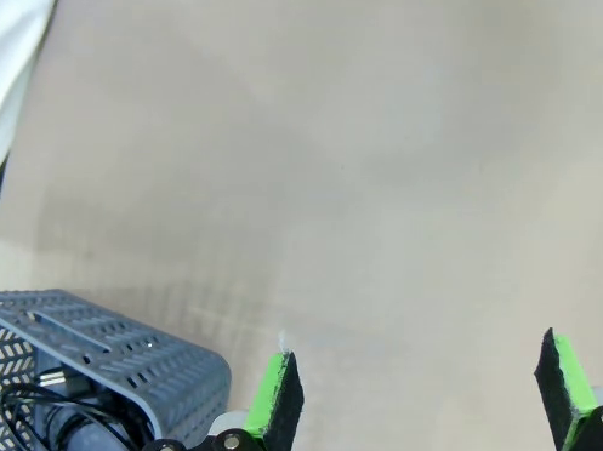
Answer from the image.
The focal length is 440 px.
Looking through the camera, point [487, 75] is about 29.4 centimetres away.
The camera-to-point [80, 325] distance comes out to 28.8 centimetres.
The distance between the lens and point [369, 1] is 31.5 centimetres.
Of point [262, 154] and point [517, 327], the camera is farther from point [262, 154].
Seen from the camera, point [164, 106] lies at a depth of 34.9 centimetres.
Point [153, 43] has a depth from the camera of 35.5 centimetres.
